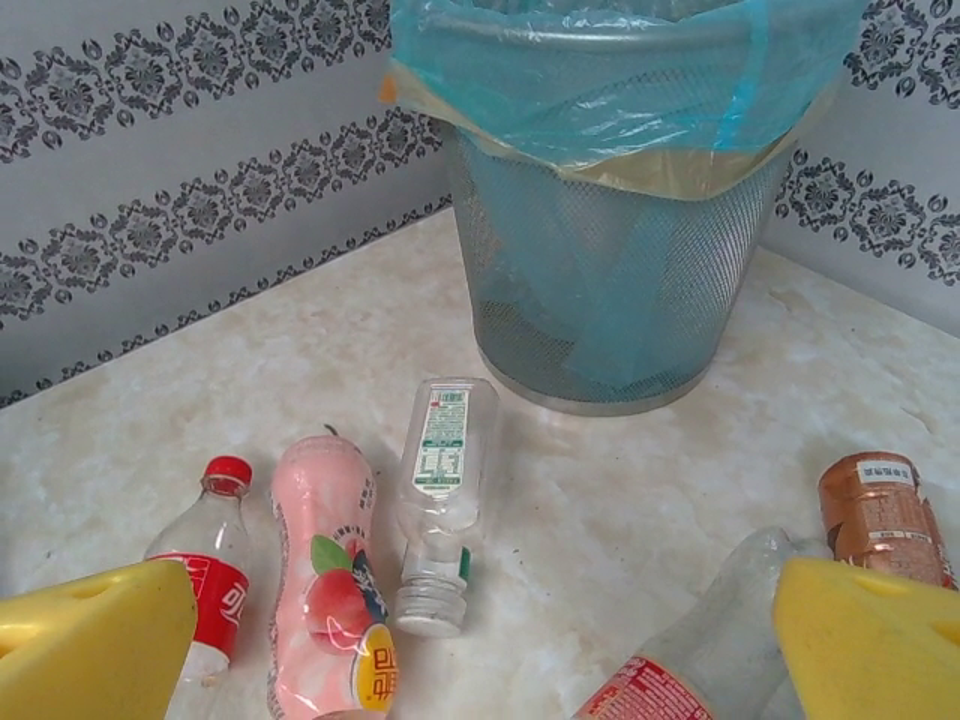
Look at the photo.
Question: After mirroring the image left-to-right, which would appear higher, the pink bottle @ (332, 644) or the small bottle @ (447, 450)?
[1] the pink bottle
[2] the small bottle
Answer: [2] the small bottle

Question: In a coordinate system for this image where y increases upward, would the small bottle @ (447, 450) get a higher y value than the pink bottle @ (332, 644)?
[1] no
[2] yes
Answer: [2] yes

